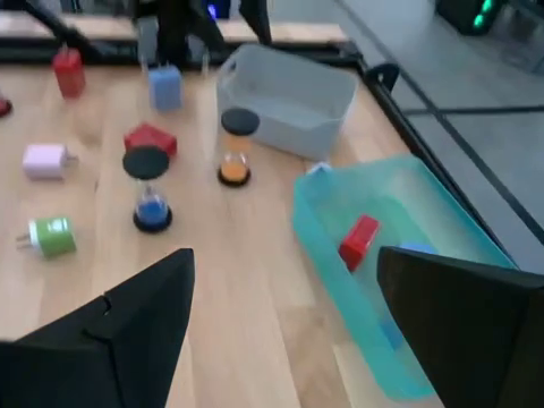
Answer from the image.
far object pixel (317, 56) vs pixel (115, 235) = pixel (317, 56)
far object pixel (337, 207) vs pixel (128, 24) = pixel (128, 24)
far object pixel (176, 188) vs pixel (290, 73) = pixel (290, 73)
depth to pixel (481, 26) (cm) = 308
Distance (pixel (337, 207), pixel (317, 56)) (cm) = 39
